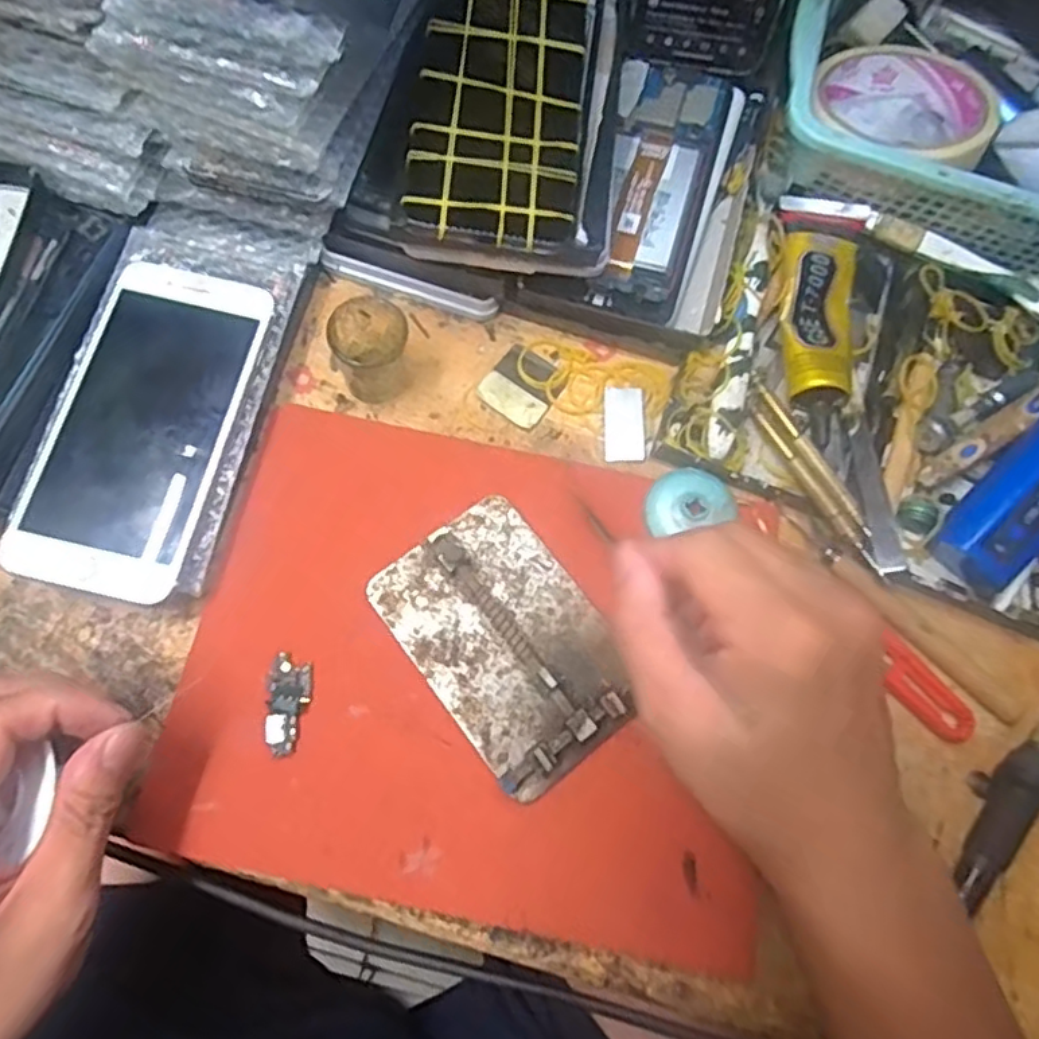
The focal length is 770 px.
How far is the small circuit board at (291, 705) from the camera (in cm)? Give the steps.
Opposite edges: (288, 652), (281, 758)
True span parallel to the image plane ≈ 4.6 cm
Span in the image = √((288 - 281)² + (758 - 652)²) = 106 px
Distance from the camera = focal length · true span / span in the image = 770 · 4.6 / 106 = 33.4 cm
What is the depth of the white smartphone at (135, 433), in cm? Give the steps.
Opposite edges: (192, 272), (77, 592)
True span parallel to the image plane ≈ 15.5 cm
Span in the image = √((192 - 77)² + (592 - 272)²) = 340 px
Distance from the camera = focal length · true span / span in the image = 770 · 15.5 / 340 = 35.1 cm
